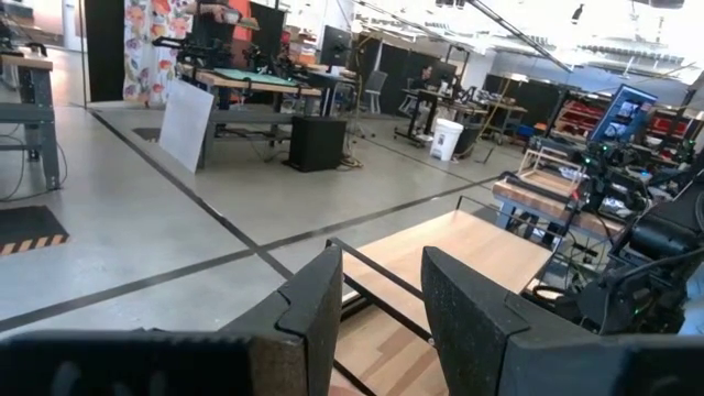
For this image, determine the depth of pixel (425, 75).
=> It's about 5.412 meters away.
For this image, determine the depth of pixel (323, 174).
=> It's about 4.017 meters away.
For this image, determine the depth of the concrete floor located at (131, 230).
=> It's about 2.208 meters away.
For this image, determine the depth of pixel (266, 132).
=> It's about 4.231 meters away.
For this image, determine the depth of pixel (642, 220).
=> It's about 0.475 meters away.
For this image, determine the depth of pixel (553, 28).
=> It's about 5.002 meters away.
